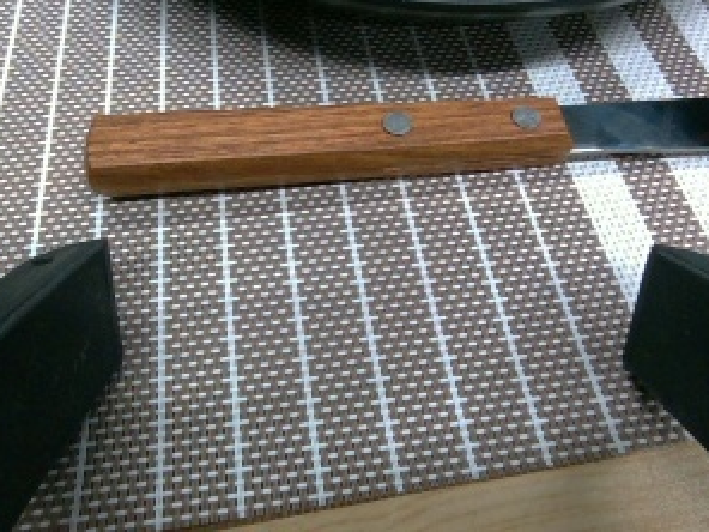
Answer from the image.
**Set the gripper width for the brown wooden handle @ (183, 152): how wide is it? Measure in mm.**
15 mm

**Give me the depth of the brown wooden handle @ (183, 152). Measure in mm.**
102 mm

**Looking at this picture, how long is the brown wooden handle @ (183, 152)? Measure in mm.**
97 mm

